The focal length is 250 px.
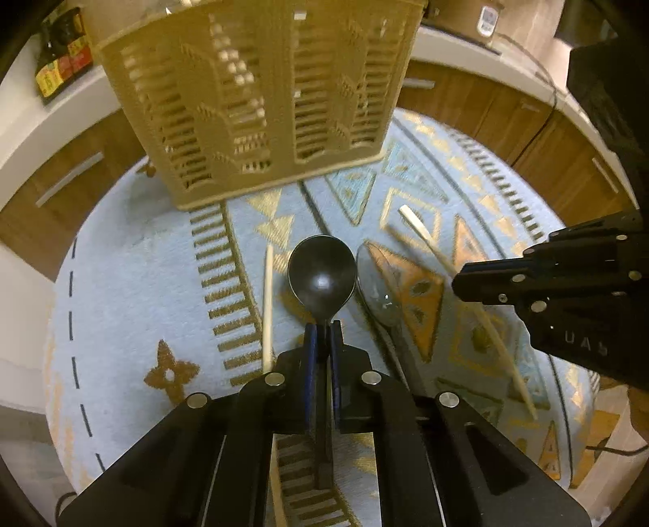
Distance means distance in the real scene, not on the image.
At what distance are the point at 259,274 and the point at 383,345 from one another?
0.286ft

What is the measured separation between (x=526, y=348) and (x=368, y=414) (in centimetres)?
16.1

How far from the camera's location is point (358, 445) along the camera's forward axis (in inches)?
4.48

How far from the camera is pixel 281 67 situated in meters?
0.098

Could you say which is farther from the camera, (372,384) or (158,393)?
(158,393)

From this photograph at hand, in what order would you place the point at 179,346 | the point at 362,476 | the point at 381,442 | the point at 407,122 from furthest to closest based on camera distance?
the point at 407,122
the point at 179,346
the point at 362,476
the point at 381,442

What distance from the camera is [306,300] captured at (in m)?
0.125

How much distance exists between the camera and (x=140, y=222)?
16.6cm

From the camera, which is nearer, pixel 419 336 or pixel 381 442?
pixel 381 442

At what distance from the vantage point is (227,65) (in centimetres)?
8.6

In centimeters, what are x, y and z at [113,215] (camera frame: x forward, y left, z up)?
(16.8, 19.8, 5.0)

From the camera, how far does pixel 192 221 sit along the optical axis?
0.167 m

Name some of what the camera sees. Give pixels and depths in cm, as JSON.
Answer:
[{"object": "tan slotted utensil basket", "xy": [259, 97], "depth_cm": 11.2}, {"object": "chopstick", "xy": [422, 233], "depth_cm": 17.1}, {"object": "black spoon", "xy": [322, 278], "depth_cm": 12.7}, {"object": "metal spoon", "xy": [381, 283], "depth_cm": 15.5}]

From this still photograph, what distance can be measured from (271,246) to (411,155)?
15.6cm

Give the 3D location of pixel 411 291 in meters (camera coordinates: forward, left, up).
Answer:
(0.154, -0.055, -0.014)

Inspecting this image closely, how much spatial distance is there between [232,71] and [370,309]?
0.511ft

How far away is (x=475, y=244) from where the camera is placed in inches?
6.79

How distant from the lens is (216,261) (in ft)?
0.509
